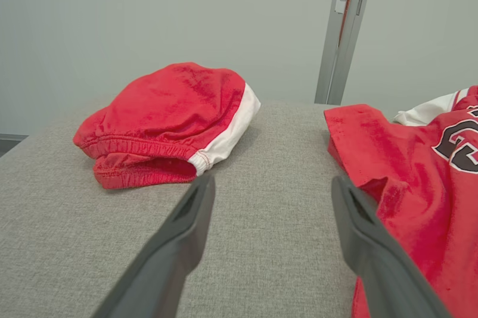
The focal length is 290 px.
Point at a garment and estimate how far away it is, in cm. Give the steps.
Location: (170, 127)
Edge pixels: (94, 173), (243, 80)
Apparent span = sqrt((243 - 94)**2 + (173 - 80)**2) = 176 px
True span ~ 17.6 cm
Distance from the camera = focal length * true span / apparent span = 290 * 17.6 / 176 = 29.0 cm
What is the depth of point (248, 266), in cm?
20.7
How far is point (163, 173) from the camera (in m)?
0.27
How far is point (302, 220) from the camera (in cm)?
24.2
